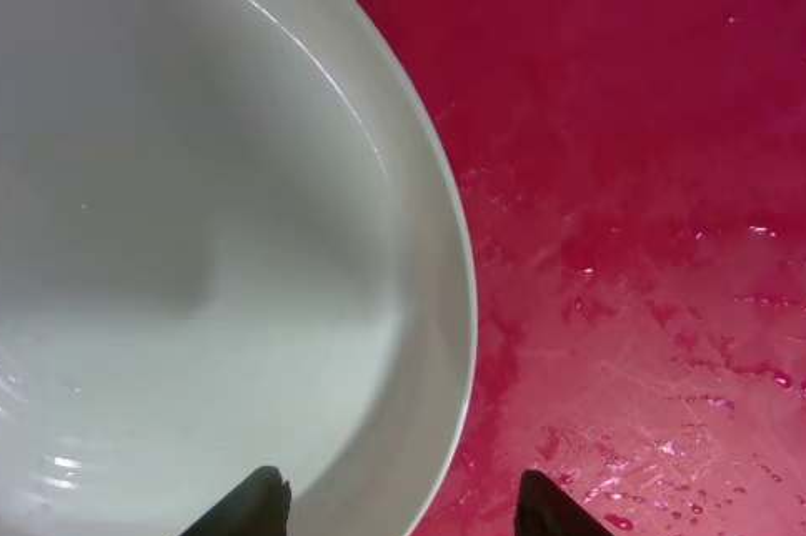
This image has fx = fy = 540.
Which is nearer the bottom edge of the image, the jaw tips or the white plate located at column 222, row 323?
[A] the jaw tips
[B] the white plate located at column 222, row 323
[A]

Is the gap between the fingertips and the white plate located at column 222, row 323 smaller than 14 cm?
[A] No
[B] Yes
[B]

